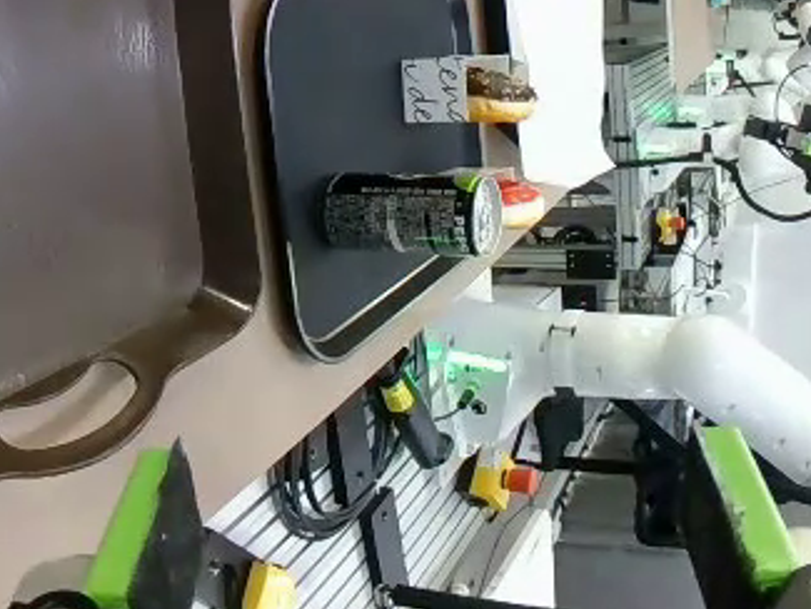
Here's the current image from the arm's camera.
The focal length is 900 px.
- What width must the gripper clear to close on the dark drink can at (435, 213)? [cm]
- approx. 5 cm
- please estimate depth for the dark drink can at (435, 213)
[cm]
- approx. 60 cm
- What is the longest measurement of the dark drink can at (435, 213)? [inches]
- approx. 5 in
